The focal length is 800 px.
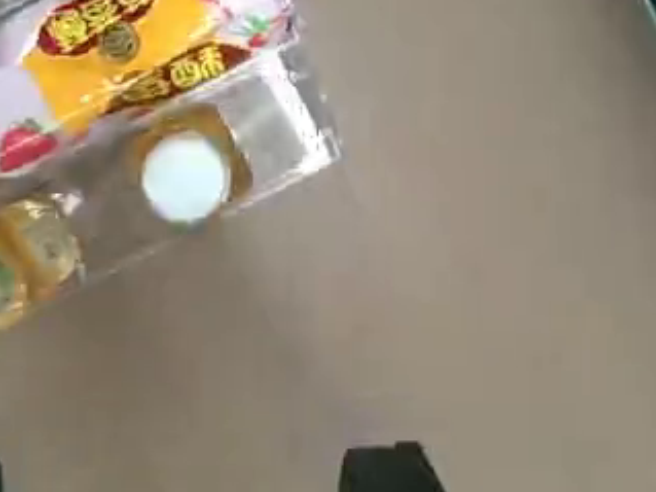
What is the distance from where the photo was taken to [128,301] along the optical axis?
52.6 centimetres

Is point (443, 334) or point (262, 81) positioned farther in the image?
point (443, 334)

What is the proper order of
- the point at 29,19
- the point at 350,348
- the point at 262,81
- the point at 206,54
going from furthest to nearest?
1. the point at 350,348
2. the point at 262,81
3. the point at 206,54
4. the point at 29,19

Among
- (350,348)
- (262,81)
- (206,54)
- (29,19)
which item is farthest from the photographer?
(350,348)

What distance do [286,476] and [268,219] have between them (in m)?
0.181

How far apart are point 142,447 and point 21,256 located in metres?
0.188

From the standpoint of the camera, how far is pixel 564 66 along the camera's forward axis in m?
0.538

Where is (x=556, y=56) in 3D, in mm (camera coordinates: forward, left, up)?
(536, -147, 124)

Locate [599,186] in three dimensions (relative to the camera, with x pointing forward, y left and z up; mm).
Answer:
(554, -179, 41)

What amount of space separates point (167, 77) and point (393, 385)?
0.282 meters

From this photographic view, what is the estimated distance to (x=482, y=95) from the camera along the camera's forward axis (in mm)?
534

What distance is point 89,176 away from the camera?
20.05 inches

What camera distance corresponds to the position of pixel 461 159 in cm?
53.9

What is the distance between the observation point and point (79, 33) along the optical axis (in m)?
0.332

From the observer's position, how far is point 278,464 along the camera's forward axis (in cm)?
55.8

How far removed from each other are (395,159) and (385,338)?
12.1cm

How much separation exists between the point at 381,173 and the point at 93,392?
0.244 m

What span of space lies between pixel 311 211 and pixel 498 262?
131mm

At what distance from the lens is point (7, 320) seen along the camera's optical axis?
420 mm

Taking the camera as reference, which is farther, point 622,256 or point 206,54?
point 622,256

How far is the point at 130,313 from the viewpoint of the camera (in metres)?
0.528

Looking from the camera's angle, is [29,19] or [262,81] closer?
[29,19]

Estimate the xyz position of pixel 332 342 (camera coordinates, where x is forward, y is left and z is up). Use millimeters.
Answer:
(549, -1, -65)
